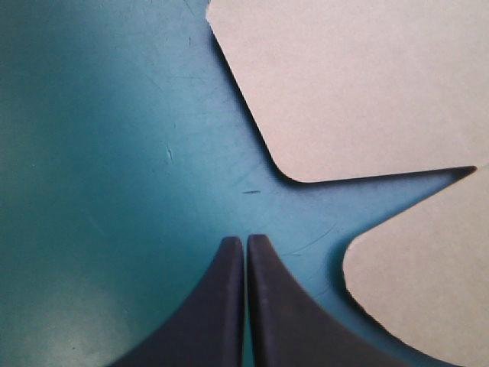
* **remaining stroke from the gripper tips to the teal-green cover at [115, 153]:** 10.2 cm
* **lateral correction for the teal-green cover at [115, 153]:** left
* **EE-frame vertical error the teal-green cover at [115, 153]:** up 0.2 cm
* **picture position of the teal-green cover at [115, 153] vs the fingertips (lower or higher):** higher
